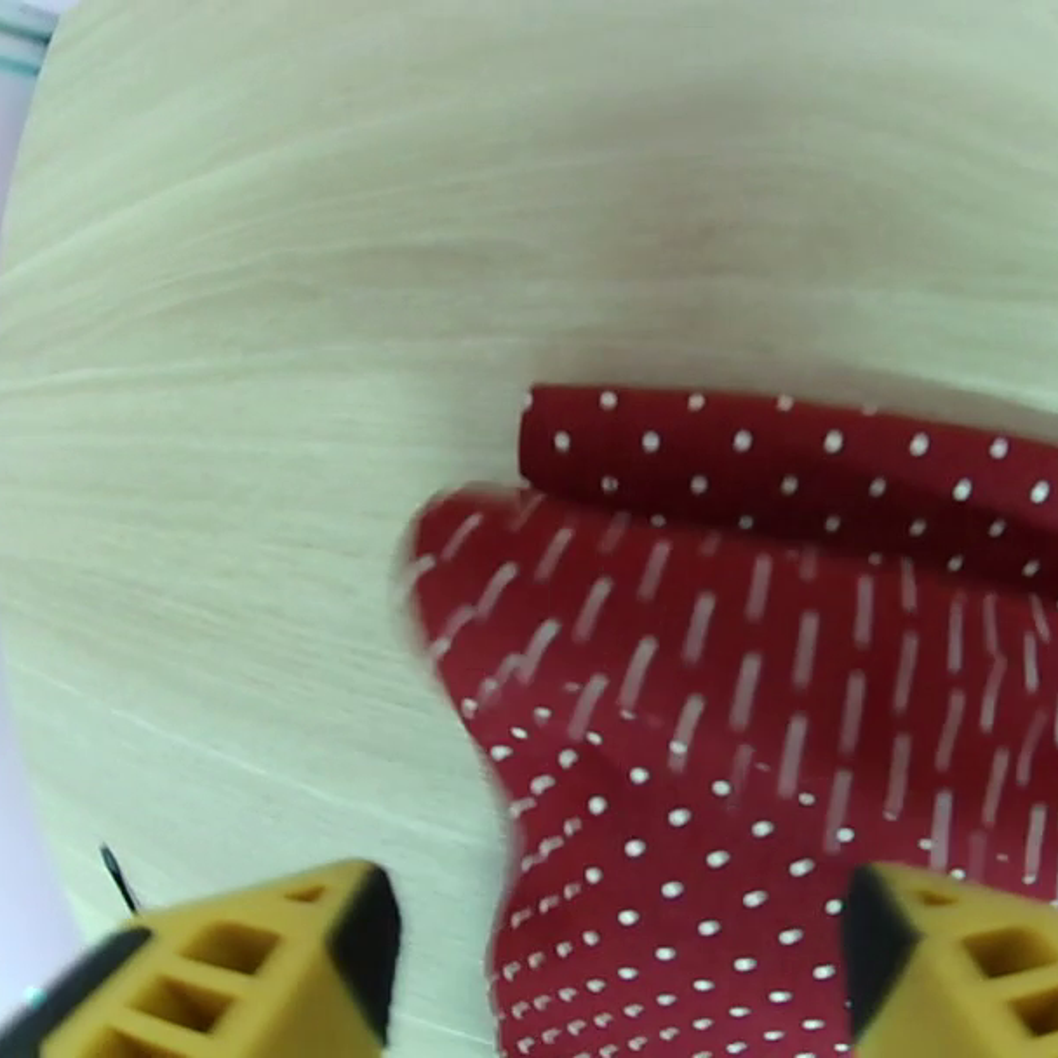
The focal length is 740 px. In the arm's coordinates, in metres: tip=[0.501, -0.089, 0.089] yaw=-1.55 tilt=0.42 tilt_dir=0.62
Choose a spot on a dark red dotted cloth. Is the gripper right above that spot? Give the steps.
Dark red dotted cloth: at (766, 644)
Where the gripper would land: (702, 710)
Error right in the picture ≈ 0.015 m
Error up in the picture ≈ 0.027 m
Picture right, in the arm's axes = (cos(yaw), sin(yaw)) = (cos(-1.55), sin(-1.55)) = (0.021, -1.000)
Picture up, in the arm's axes = (-sin(yaw), cos(yaw)) = (1.000, 0.021)
Move = error right * picture right + error up * picture up = 0.015 * (0.021, -1.000) + 0.027 * (1.000, 0.021) = (0.027, -0.014) m
New position = tip + move = (0.501, -0.089) + (0.027, -0.014) = (0.528, -0.103) m
Length of the move = sqrt(0.027^2 + (-0.014)^2) = 0.030 m
Lined up (within 0.02 m)? 0.030 >= 0.02, so no
